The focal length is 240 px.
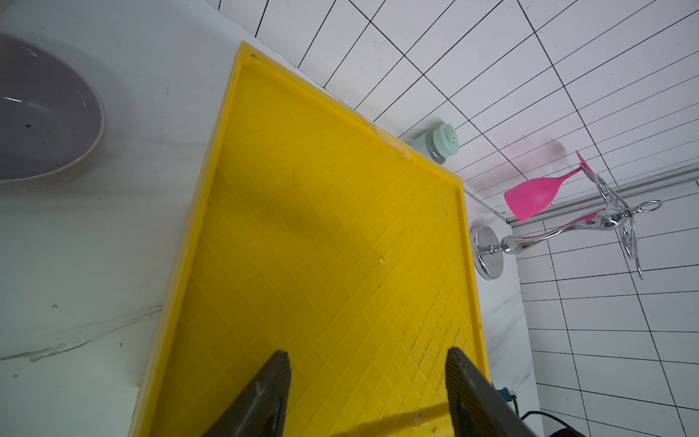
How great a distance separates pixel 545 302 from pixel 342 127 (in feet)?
3.007

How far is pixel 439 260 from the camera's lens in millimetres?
188

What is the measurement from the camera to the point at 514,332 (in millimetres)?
719

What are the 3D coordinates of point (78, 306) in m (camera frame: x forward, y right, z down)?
(0.212, -0.245, 0.071)

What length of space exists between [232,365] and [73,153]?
27.6cm

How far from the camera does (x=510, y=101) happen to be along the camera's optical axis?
0.495m

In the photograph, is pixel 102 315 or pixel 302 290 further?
pixel 102 315

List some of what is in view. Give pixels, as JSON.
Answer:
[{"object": "bowl", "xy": [38, 113]}]

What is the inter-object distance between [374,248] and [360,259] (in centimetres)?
1.3

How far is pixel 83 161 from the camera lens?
0.641 ft

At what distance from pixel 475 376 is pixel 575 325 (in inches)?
35.22

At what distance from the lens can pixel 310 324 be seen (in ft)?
0.368

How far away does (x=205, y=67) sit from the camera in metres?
0.335

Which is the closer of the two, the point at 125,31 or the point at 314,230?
the point at 314,230

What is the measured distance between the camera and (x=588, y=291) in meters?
0.709

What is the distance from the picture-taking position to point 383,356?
0.435 ft

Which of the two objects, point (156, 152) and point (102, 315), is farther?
point (156, 152)

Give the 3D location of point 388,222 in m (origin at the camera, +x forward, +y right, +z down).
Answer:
(0.163, 0.018, 0.002)
